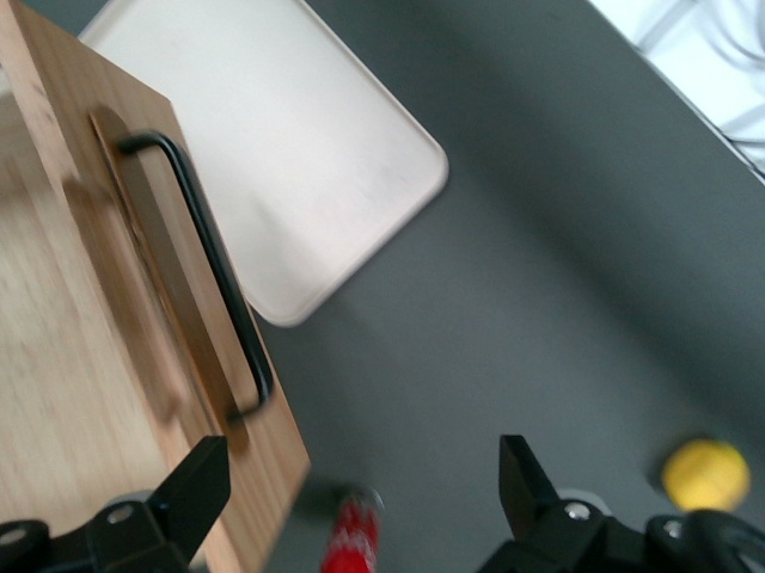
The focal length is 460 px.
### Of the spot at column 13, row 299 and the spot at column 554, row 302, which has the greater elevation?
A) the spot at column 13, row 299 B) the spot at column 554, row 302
A

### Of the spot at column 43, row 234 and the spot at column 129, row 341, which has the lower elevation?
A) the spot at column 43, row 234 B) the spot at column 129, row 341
A

